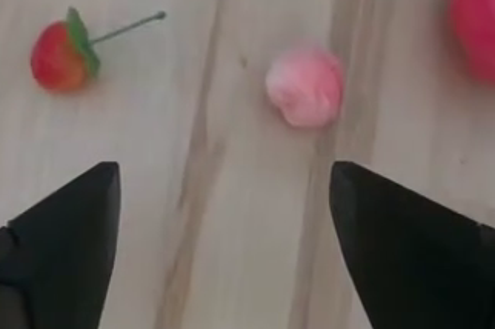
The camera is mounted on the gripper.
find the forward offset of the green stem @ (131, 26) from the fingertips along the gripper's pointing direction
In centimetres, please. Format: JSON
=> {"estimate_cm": 10.3}
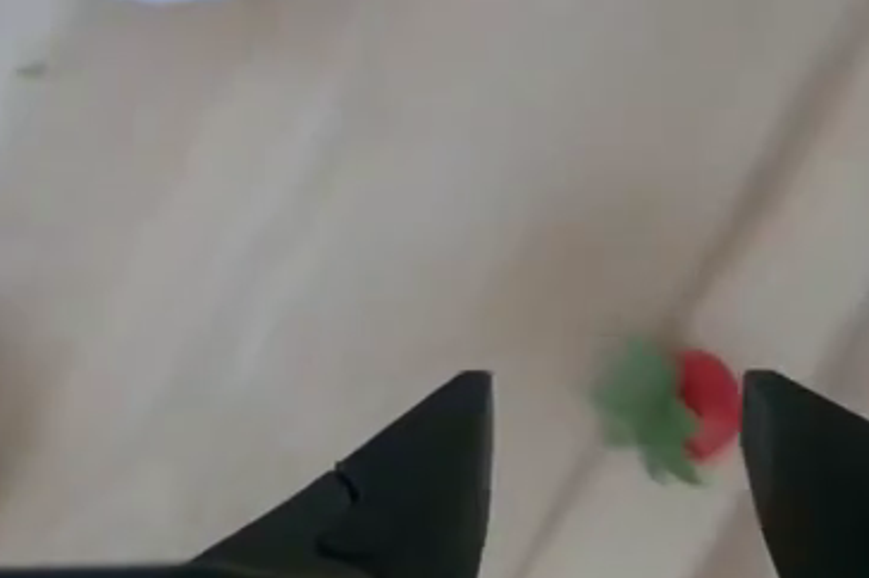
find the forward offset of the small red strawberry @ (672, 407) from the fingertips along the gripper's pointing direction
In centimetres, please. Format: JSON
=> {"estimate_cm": 9.8}
